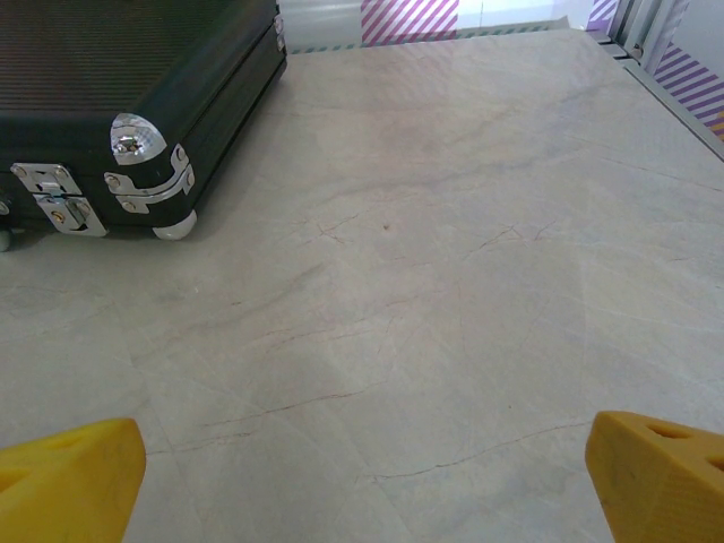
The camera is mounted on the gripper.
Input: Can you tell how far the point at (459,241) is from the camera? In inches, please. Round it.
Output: Approximately 9 in.
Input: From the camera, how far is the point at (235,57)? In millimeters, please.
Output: Approximately 253 mm.
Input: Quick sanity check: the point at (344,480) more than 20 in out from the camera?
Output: No.
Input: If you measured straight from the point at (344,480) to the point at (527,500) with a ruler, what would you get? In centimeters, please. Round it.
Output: Approximately 6 cm.
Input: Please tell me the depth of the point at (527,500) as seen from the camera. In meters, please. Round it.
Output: Approximately 0.15 m.
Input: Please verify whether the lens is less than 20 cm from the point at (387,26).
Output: No.
